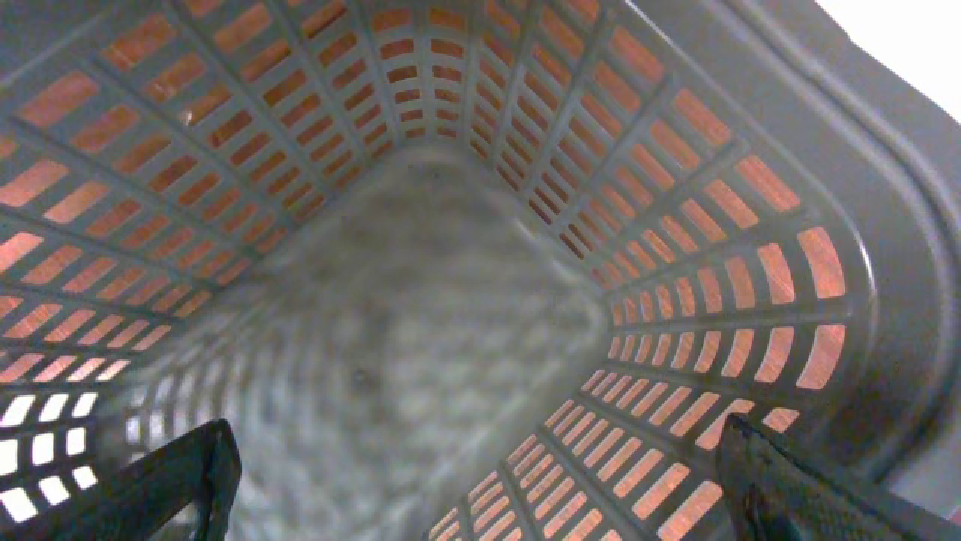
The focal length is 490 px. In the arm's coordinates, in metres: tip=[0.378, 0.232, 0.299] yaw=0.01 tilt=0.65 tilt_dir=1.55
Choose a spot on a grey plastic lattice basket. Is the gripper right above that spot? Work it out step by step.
Grey plastic lattice basket: pixel (578, 212)
Where the gripper would land: (470, 388)
Offset right in the picture ≈ 0.069 m
Offset up in the picture ≈ 0.116 m
Picture right, in the arm's axes = (cos(yaw), sin(yaw)) = (cos(0.01), sin(0.01)) = (1.000, 0.010)
Picture up, in the arm's axes = (-sin(yaw), cos(yaw)) = (-0.010, 1.000)
Move = offset right × picture right + offset up × picture up = 0.069 × (1.000, 0.010) + 0.116 × (-0.010, 1.000) = (0.068, 0.117) m
Target = tip + move = (0.378, 0.232) + (0.068, 0.117) = (0.446, 0.349) m
Distance to move = √(0.068² + 0.117²) = 0.135 m
Lined up (within 0.02 m)? 0.135 ≥ 0.02, so no
